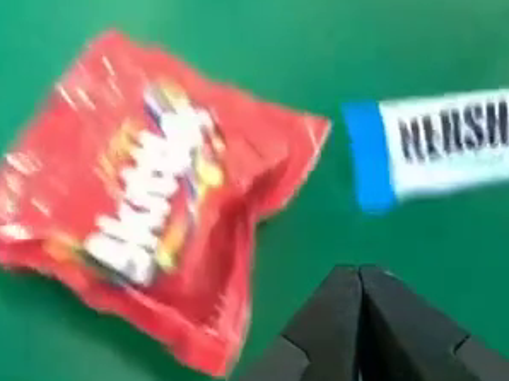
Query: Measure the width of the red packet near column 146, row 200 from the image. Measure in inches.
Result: 2.5 in
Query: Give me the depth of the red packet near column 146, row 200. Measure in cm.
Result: 13.7 cm
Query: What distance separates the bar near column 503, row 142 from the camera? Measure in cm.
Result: 15.8 cm
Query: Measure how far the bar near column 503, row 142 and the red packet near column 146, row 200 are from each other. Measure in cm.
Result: 10.0 cm
